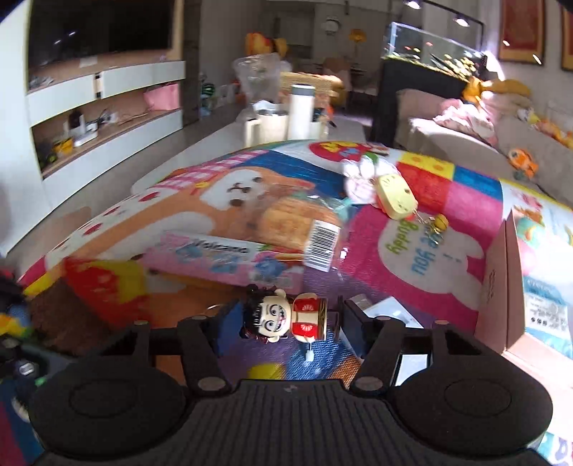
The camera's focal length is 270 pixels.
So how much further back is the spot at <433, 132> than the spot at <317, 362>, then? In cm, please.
113.3 cm
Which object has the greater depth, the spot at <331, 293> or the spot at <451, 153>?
the spot at <451, 153>
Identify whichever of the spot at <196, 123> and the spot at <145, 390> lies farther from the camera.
the spot at <196, 123>
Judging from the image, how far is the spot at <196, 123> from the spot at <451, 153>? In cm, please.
255.6 cm
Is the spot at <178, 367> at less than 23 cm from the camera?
yes
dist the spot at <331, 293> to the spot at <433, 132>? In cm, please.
150.5 cm
